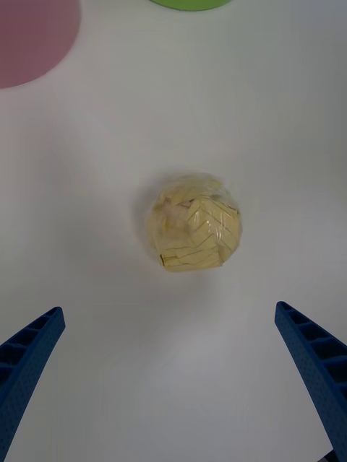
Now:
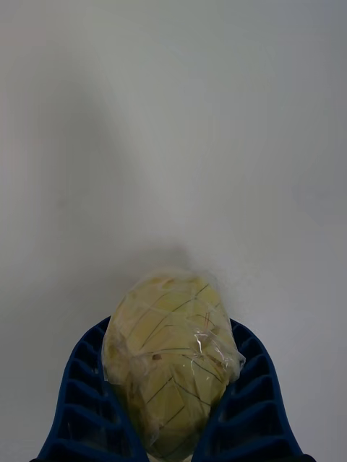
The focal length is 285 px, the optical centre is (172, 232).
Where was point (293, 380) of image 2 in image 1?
[282, 258]
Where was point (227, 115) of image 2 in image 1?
[241, 98]
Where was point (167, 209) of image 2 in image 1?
[205, 151]
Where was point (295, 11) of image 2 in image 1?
[283, 41]
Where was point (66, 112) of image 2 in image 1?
[143, 89]
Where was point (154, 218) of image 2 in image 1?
[197, 155]
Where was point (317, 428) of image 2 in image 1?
[296, 288]
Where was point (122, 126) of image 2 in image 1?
[177, 100]
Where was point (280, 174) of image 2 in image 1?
[274, 135]
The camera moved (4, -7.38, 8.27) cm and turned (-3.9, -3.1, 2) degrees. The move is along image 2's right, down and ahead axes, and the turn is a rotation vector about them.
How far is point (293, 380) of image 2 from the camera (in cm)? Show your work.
Same point in image 1: (282, 258)
Lens distortion: small
Corrected for the turn = (282, 258) rotated by (3.9, 3.1, -2) degrees = (300, 235)
Shift in y = 235 − 380 = -145 px
Pixels from centre = 235 − 232 = 3 px
Depth = (focal length × move down − pixels from centre × move ahead) ÷ shift = (285 × (-7.38) − 3 × 8.27) ÷ (-145) = (-2103.3 − 24.81) ÷ (-145) = -2128.11 ÷ (-145) = 14.7 cm
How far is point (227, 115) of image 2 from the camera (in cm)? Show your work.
Same point in image 1: (241, 98)
Lens distortion: small
Corrected for the turn = (241, 98) rotated by (3.9, 3.1, -2) degrees = (255, 69)
Shift in y = 69 − 115 = -46 px
Pixels from centre = 69 − 232 = -163 px
Depth = (focal length × move down − pixels from centre × move ahead) ÷ shift = (285 × (-7.38) − (-163) × 8.27) ÷ (-46) = (-2103.3 − (-1348.01)) ÷ (-46) = -755.29 ÷ (-46) = 16.4 cm
